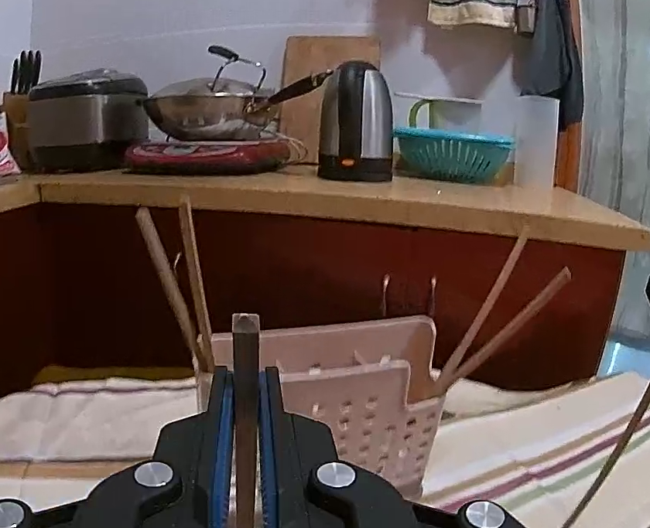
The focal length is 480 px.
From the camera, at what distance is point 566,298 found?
28.31 inches

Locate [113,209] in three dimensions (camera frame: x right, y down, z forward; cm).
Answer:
(-38.6, -10.3, 81.3)

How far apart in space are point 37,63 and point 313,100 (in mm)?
764

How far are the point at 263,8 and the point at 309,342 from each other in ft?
3.822

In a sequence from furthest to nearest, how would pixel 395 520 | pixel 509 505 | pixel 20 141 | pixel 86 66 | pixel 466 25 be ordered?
1. pixel 86 66
2. pixel 466 25
3. pixel 20 141
4. pixel 509 505
5. pixel 395 520

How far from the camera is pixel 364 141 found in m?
0.861

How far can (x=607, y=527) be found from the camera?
31.9 centimetres

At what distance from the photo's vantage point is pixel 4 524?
1.98 inches

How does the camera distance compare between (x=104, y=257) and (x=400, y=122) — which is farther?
(x=400, y=122)

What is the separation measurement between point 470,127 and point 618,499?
0.863m

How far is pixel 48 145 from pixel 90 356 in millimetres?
488

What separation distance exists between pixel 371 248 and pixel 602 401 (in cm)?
41.5

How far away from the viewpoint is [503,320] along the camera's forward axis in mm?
746

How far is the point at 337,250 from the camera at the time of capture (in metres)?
0.756

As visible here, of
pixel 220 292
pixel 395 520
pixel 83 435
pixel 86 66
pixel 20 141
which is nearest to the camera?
pixel 395 520

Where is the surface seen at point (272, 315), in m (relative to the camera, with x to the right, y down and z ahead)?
(-0.088, 0.087, 0.806)

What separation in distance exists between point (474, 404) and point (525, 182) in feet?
2.211

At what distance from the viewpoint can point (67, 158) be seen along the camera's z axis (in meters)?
0.935

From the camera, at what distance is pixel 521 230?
692 mm

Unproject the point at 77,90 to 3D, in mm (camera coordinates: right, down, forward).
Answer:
(-530, -388, 900)

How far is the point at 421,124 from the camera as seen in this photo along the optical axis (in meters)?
1.049

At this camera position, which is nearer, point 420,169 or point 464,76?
point 420,169

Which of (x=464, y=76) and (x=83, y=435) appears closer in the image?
(x=83, y=435)
